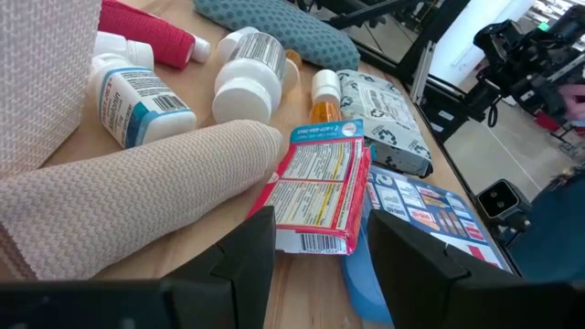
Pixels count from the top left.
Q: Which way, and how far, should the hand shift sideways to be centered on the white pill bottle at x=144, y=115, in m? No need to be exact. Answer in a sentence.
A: Centering the tool tip on the white pill bottle at x=144, y=115 calls for a sideways translation of 0.11 meters left.
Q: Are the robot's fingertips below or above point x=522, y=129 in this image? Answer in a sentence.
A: The robot's fingertips appear below point x=522, y=129 in the image.
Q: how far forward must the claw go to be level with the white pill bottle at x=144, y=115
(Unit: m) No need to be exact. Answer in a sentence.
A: The forward distance from the fingertips along the tool axis to the white pill bottle at x=144, y=115 is 0.09 meters.
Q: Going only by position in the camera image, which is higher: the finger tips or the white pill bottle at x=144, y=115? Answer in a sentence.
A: In the camera image, the white pill bottle at x=144, y=115 appears higher than the finger tips.
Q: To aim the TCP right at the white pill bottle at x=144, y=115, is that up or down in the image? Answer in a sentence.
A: To aim directly at the white pill bottle at x=144, y=115, the end effector must shift, in its own camera frame, up.
